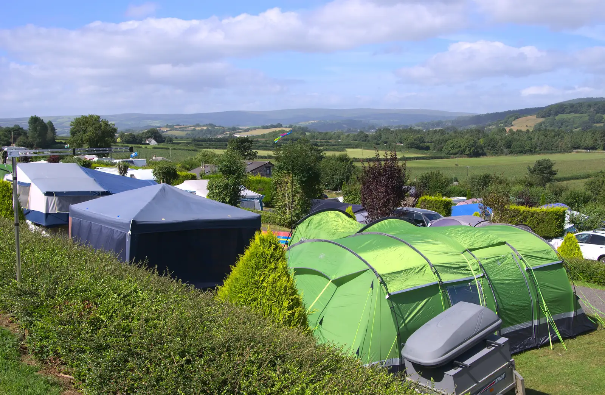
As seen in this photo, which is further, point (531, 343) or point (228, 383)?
point (531, 343)

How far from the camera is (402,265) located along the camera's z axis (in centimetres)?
735

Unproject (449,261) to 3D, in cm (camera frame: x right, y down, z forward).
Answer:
(246, 107, 779)

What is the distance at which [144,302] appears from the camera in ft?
14.6

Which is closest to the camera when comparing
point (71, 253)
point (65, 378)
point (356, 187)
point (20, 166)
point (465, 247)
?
point (65, 378)

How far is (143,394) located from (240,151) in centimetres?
5560

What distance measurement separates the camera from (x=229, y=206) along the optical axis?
9930 mm

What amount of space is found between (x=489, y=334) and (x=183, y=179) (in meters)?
31.3

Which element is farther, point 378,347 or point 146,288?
point 378,347

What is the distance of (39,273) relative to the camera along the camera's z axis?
5.39 metres

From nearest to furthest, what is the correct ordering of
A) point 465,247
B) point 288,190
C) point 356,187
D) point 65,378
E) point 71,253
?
point 65,378 → point 71,253 → point 465,247 → point 288,190 → point 356,187

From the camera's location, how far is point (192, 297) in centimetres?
505

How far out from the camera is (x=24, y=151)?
244 inches

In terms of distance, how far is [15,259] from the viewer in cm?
608

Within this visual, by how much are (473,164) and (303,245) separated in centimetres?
7669

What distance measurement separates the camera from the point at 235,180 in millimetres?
23297

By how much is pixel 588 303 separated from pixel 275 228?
13.5 m

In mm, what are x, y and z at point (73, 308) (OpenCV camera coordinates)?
(-2138, 1036, 4355)

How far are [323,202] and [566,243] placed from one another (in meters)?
12.1

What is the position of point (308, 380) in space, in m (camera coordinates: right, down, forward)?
(0.05, 1.43, 3.65)

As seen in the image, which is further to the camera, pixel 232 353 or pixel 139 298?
pixel 139 298

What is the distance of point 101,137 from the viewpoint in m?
64.9

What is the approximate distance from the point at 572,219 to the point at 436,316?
74.7 ft
